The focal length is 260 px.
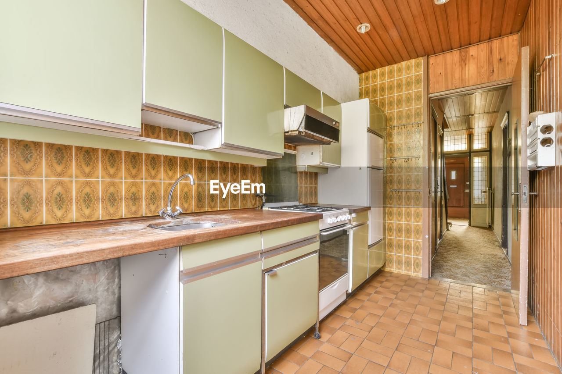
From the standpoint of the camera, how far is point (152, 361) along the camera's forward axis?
3.87 ft

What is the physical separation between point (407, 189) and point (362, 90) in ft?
5.44

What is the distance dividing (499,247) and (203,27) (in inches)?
242

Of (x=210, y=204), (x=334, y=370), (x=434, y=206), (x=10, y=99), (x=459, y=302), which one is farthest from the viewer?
(x=434, y=206)

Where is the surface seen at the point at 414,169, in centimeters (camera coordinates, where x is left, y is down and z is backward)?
(-174, -22, -333)

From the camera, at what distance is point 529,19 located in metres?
2.39

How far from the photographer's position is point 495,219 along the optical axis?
6.14 m

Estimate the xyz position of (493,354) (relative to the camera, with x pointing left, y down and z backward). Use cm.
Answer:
(-144, 114, -173)

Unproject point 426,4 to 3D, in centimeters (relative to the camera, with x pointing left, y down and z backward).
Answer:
(-139, -174, -243)

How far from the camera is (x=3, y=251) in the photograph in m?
0.77

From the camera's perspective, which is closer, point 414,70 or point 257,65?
point 257,65

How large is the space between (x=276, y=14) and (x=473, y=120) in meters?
6.04

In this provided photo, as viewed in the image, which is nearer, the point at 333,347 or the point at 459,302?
the point at 333,347

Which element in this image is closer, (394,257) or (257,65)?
(257,65)

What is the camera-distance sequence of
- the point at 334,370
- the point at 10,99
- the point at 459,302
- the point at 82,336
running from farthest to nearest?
the point at 459,302, the point at 334,370, the point at 82,336, the point at 10,99

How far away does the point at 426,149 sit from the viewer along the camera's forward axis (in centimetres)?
325

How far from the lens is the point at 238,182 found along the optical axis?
2.15 m

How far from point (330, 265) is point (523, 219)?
5.19ft

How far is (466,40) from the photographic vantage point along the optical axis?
9.80 feet

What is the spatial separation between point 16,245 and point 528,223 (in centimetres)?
348

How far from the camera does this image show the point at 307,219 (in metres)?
1.80

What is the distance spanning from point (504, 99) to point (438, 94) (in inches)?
85.1

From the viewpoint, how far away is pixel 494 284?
3016mm
